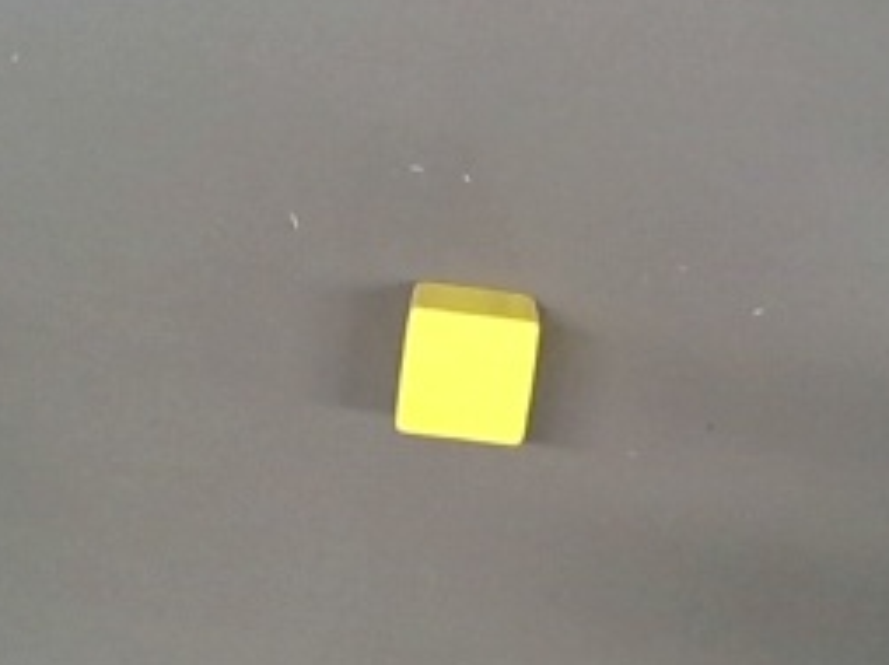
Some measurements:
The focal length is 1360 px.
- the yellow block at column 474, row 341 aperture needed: 5 cm.
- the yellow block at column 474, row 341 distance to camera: 52 cm.
